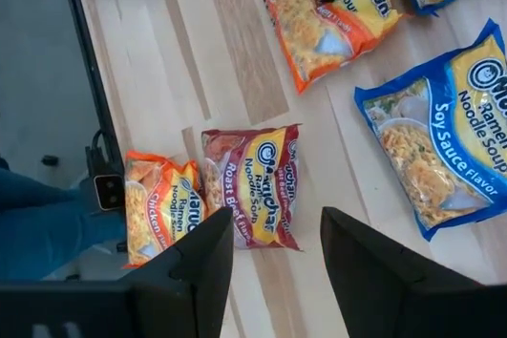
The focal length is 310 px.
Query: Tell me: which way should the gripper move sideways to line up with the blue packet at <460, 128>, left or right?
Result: right
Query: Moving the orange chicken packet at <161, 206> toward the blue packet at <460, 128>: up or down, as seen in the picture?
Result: up
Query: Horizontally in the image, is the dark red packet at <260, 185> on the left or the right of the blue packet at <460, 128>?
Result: left
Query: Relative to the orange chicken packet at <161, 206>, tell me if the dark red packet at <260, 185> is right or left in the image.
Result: right
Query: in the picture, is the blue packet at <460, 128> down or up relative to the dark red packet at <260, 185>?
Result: up
